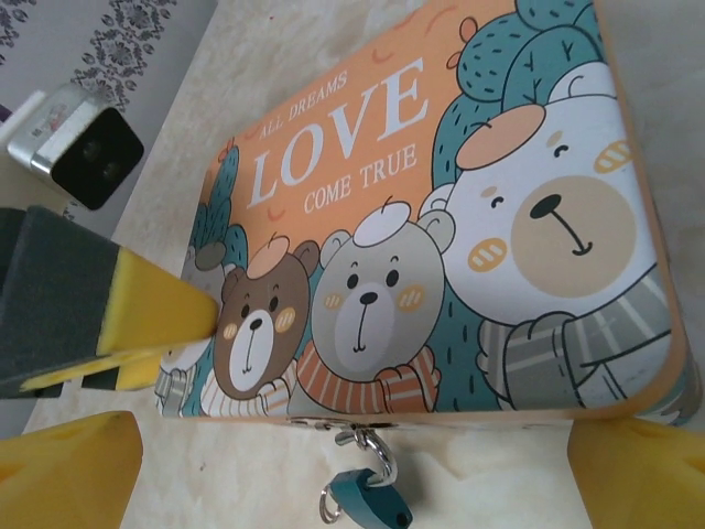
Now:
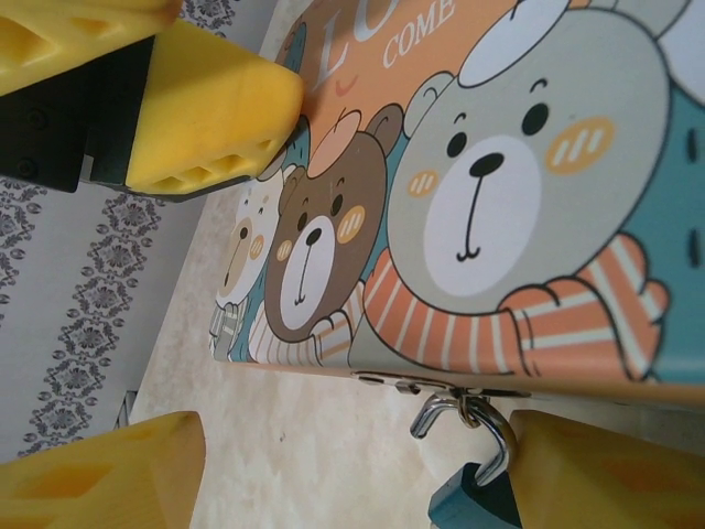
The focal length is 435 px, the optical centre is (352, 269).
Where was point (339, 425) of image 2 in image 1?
[258, 449]
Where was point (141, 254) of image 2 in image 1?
hidden
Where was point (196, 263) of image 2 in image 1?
hidden
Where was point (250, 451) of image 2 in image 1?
[167, 485]
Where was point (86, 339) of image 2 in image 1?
out of view
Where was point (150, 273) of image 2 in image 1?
hidden
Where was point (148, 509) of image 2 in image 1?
on the gripper
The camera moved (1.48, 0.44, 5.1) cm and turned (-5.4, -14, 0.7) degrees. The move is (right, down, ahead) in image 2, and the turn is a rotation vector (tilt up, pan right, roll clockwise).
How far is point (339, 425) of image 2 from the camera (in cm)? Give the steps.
In image 1: (258, 449)
Lens distortion: small
With the camera's turn undone = (258, 449) rotated by (5.4, 14, -0.7) degrees = (369, 400)
Shift in x = 369 - 339 = 30 px
Pixels from centre = 369 - 352 = 17 px
Depth = (focal length × move right - pixels from centre × move ahead) / shift = (435 × 1.48 - 17 × 5.1) / 30 = (643.8 - 86.7) / 30 = 557.1 / 30 = 18.6 cm
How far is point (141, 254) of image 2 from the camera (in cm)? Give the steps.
In image 1: hidden, so can't triangulate
Depth ≈ 59.7 cm
